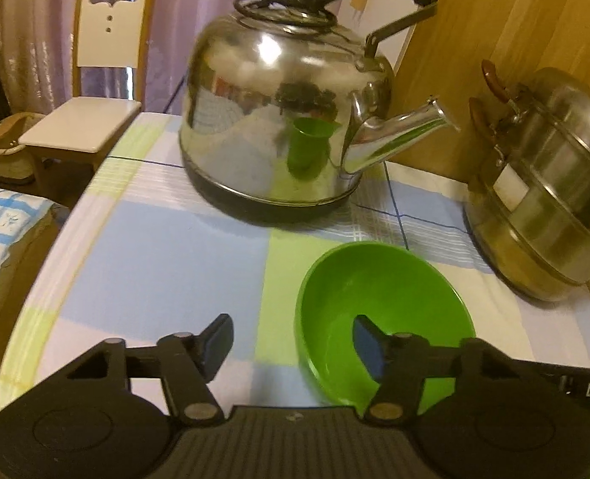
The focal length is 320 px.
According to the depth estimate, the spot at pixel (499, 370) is 7 centimeters from the camera.
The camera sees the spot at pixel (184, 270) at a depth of 28 centimeters.
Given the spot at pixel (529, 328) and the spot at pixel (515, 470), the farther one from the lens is the spot at pixel (529, 328).
